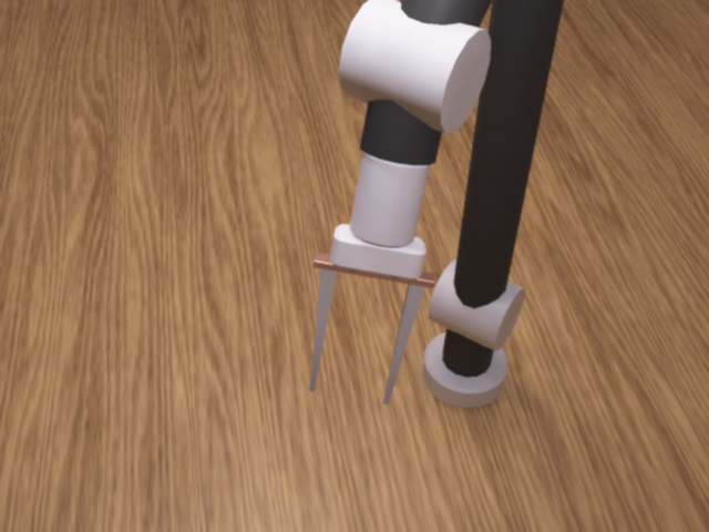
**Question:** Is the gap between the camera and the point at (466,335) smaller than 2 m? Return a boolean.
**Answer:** true

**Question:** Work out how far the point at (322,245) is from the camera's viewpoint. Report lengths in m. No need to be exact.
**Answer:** 1.33

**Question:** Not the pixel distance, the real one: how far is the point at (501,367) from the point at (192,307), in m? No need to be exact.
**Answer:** 0.42

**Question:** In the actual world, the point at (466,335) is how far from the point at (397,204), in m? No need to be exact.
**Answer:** 0.38

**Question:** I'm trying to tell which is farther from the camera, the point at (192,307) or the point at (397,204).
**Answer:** point at (192,307)

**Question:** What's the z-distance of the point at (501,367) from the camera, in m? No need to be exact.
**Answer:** 1.13

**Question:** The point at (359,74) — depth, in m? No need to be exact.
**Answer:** 0.67

